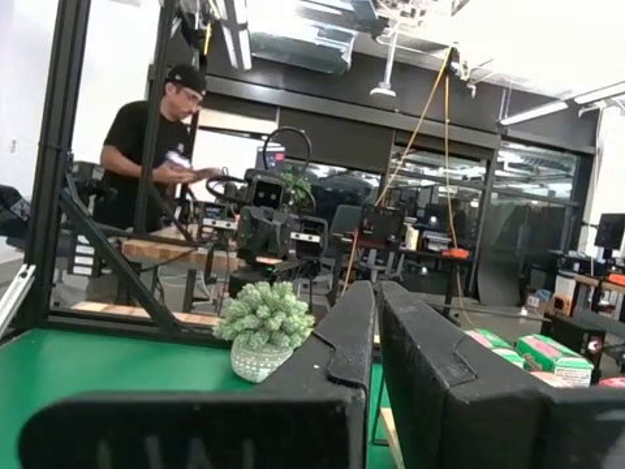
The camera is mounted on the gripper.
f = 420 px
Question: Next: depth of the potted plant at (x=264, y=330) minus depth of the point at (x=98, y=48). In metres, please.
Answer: -3.23 metres

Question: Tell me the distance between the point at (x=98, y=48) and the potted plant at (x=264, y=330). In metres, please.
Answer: 4.09 metres

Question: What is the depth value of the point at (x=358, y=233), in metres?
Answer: 4.28 metres

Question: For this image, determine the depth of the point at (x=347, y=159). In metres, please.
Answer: 4.60 metres

